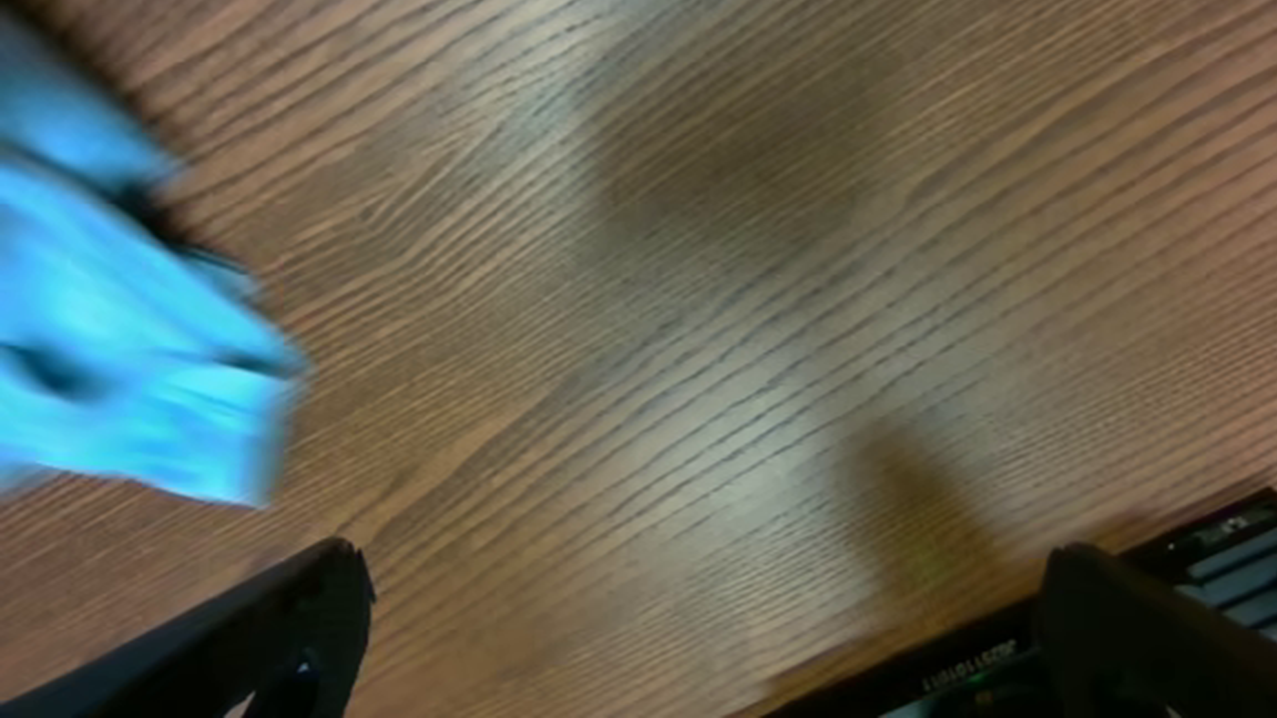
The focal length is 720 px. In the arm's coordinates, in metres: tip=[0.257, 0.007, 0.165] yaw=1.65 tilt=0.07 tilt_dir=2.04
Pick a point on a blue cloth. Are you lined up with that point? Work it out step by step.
Blue cloth: pixel (149, 373)
Going straight down, the gripper lands at: (674, 223)
Error right in the image ≈ -0.197 m
Error up in the image ≈ -0.054 m
Image right, in the arm's axes = (cos(yaw), sin(yaw)) = (cos(1.65), sin(1.65)) = (-0.079, 0.997)
Image up, in the arm's axes = (-sin(yaw), cos(yaw)) = (-0.997, -0.079)
Move = error right × image right + error up × image up = -0.197 × (-0.079, 0.997) + (-0.054) × (-0.997, -0.079) = (0.069, -0.192) m
Target = tip + move = (0.257, 0.007) + (0.069, -0.192) = (0.326, -0.185) m
Length of the move = √(0.069² + (-0.192)²) = 0.204 m
Lined up (within 0.02 m)? 0.204 ≥ 0.02, so no
